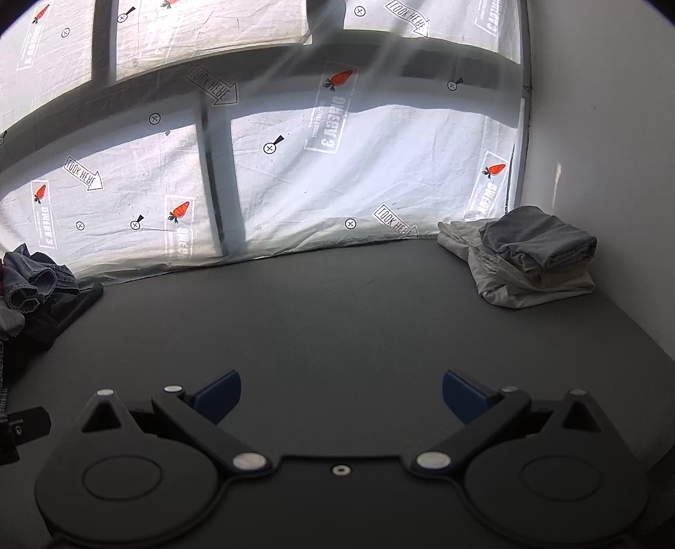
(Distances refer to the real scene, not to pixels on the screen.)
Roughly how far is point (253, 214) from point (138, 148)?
13.73 inches

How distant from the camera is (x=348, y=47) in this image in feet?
1.804

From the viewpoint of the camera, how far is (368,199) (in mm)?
798

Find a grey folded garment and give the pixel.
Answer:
[544, 241]

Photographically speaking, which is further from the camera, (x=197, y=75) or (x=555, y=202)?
(x=555, y=202)

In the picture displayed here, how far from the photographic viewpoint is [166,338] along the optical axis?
0.519 metres

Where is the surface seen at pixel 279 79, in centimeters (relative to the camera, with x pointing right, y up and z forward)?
(-14.4, 46.9, 56.6)

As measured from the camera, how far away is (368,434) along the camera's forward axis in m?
0.357

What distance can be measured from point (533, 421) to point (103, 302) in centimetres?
87.0

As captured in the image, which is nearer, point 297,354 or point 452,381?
point 452,381

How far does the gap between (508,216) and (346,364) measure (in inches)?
20.87

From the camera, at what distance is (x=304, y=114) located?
624mm

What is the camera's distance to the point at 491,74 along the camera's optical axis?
62.1 cm

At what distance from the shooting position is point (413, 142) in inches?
28.30

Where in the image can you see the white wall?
[612,169]

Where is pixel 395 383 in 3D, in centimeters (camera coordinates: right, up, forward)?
(7.2, -12.7, 42.5)

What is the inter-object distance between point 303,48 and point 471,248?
1.938ft

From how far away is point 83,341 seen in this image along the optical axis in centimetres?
49.7

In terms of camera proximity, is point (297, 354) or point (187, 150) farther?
point (187, 150)
